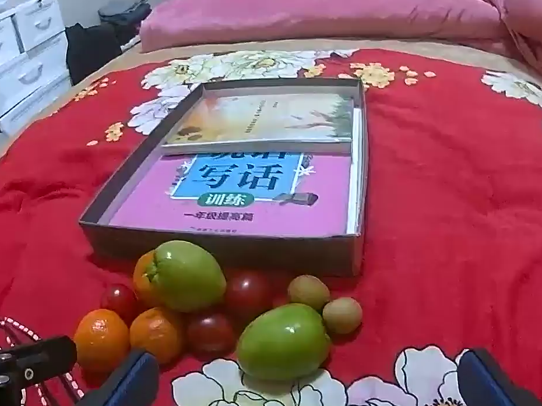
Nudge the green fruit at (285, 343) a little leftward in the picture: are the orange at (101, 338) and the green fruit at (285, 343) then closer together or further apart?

closer together

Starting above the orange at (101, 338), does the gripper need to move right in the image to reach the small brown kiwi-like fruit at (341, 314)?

yes

